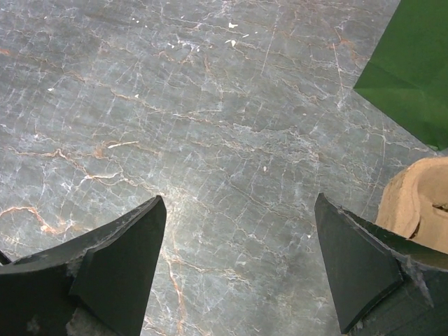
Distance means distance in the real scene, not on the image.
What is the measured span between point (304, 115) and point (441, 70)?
0.129 meters

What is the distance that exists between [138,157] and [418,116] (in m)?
0.287

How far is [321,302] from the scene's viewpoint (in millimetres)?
271

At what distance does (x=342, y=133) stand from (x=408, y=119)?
0.214 ft

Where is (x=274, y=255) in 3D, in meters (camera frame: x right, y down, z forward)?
(0.048, 0.084, 0.287)

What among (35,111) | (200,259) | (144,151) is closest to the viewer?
(200,259)

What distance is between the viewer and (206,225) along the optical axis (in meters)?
0.303

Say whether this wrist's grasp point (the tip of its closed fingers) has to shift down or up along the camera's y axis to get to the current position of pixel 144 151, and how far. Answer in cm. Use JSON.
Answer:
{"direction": "up", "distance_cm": 3.5}

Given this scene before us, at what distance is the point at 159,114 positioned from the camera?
1.124 ft

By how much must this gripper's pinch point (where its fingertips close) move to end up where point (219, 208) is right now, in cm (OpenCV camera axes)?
(-1.2, 2.3, 15.7)

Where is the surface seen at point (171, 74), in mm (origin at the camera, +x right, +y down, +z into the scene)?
(-61, -108, 356)

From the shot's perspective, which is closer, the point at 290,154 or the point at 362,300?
the point at 362,300

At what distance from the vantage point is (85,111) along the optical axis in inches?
13.94

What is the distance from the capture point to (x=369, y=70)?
11.30 inches

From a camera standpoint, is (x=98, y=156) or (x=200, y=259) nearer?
(x=200, y=259)

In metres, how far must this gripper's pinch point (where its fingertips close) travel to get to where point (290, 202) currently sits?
0.162

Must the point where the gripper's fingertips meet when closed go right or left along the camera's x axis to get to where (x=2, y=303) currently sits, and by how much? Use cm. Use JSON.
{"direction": "left", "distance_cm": 4.6}

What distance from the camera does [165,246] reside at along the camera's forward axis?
0.990 ft

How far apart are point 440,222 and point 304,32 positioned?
24.8cm

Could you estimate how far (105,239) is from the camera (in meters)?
0.093

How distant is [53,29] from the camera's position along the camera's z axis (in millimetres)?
393

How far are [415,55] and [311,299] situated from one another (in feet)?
0.753

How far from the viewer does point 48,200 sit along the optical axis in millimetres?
329

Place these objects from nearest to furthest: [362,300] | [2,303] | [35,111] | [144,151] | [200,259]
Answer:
[2,303], [362,300], [200,259], [144,151], [35,111]

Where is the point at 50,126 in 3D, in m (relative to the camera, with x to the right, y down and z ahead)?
(-0.196, -0.046, 0.354)

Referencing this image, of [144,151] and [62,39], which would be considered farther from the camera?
[62,39]

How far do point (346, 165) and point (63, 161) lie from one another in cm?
30.3
